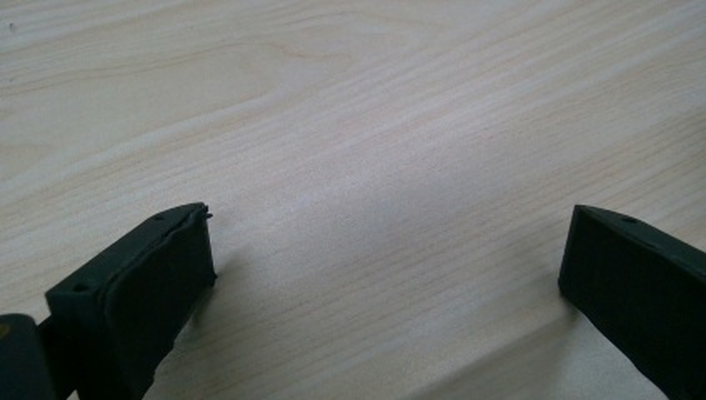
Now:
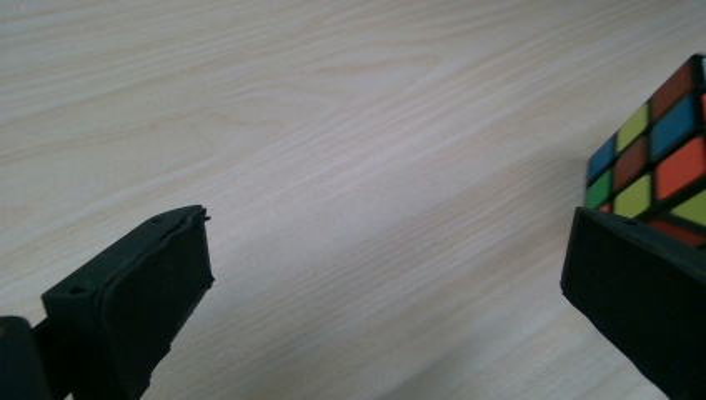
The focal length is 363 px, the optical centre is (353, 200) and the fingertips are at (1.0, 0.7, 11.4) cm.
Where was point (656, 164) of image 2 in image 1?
out of view
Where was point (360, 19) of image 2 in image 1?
out of view
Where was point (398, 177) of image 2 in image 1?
[505, 131]
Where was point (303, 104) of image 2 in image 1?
[380, 35]
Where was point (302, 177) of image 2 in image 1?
[378, 125]
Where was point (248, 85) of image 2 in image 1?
[311, 12]
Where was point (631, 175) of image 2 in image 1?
out of view
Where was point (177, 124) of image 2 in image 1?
[224, 54]
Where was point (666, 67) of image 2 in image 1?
out of view
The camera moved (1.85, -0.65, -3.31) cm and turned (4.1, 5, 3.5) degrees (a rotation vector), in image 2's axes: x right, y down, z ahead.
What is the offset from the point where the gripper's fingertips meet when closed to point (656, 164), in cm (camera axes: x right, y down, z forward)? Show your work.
In image 1: out of view, so can't triangulate
Estimated depth ≈ 10.3 cm
Right of the camera = (x − centre x) × depth / focal length = (656 − 353) × 10.3 / 363 = 8.6 cm
Down from the camera = (y − centre y) × depth / focal length = (164 − 200) × 10.3 / 363 = -1.0 cm
From the fingertips = (right, down, depth) − fingertips = (8.6, -1.0, 10.3) − (1.0, 0.7, 11.4) = (7.6, -1.7, -1.1) cm
Between the fingers? no
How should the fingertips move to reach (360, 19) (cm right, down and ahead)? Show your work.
In image 1: out of view, so can't triangulate
Estimated depth ≈ 21.2 cm
Right of the camera = (x − centre x) × depth / focal length = (360 − 353) × 21.2 / 363 = 0.4 cm
Down from the camera = (y − centre y) × depth / focal length = (19 − 200) × 21.2 / 363 = -10.6 cm
From the fingertips = (right, down, depth) − fingertips = (0.4, -10.6, 21.2) − (1.0, 0.7, 11.4) = (-0.6, -11.3, 9.8) cm
Between the fingers? no
